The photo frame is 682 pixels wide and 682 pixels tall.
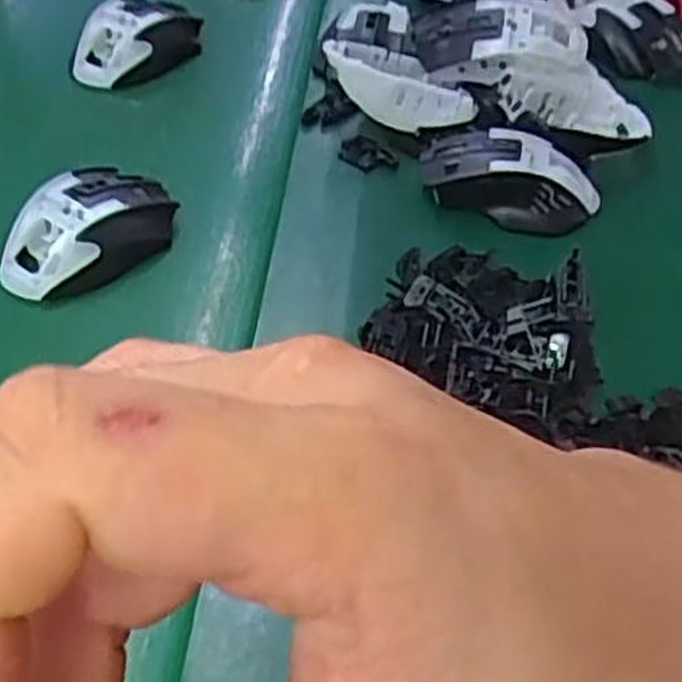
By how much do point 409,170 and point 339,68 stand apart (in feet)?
0.283

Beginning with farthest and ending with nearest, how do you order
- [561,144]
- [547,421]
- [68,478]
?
1. [561,144]
2. [547,421]
3. [68,478]

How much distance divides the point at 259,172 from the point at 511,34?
0.620 feet

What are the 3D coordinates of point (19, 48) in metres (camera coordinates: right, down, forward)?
(-0.343, -0.311, 0.999)

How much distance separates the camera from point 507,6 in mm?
626

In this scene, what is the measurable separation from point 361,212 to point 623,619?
44.8 cm

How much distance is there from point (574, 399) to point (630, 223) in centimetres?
17.7

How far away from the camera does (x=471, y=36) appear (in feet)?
2.110

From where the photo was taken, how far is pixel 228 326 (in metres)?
0.529

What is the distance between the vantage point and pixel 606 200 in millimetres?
612

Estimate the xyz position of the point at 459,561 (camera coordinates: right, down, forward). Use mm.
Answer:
(17, 31, 133)

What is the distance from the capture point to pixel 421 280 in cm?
52.7

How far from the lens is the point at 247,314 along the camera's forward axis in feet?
1.769

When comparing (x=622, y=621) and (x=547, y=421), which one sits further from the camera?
(x=547, y=421)

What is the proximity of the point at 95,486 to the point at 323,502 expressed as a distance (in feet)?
0.098

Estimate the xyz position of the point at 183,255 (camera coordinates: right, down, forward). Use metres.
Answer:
(-0.096, -0.052, 0.569)

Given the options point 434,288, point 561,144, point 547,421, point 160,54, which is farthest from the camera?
point 160,54

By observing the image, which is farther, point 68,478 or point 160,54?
point 160,54

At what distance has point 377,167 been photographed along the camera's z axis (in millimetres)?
610

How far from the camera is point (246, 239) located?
572 mm

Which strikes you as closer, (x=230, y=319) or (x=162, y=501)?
(x=162, y=501)

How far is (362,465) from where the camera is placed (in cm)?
12.6

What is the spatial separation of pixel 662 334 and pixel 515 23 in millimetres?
225
